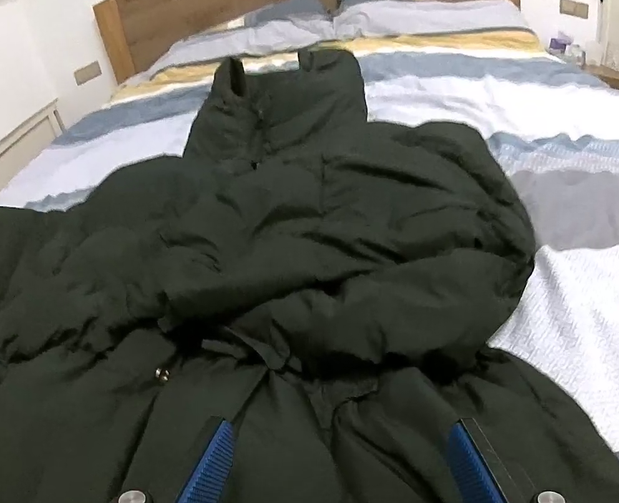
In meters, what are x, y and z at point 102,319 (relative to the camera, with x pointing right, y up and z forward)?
(-0.156, -0.044, 0.255)

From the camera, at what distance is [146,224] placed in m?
0.384

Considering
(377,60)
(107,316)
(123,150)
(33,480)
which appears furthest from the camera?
(377,60)

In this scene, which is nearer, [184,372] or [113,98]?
[184,372]

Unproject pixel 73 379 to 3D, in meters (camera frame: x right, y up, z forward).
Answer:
(-0.162, -0.077, 0.215)

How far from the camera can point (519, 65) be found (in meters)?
0.821

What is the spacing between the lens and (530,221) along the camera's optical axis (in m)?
0.256

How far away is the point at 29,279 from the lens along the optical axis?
13.04 inches

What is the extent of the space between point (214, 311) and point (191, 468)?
14.1 cm

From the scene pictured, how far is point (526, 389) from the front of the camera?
0.163m

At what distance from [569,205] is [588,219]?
0.092 ft

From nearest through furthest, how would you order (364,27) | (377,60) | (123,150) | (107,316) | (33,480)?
(33,480), (107,316), (123,150), (377,60), (364,27)

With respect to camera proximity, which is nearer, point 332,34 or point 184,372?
point 184,372

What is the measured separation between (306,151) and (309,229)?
203mm

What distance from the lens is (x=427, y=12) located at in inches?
44.37

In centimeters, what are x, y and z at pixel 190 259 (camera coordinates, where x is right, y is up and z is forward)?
(-8.1, -0.4, 25.3)

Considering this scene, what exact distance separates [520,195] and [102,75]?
200.1 centimetres

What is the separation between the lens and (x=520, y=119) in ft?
1.685

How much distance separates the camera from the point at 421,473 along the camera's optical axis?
13.3 cm

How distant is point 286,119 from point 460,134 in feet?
0.736

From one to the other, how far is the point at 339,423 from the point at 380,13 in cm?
136.8

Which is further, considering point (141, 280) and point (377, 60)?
point (377, 60)

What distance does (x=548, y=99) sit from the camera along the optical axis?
0.596 m
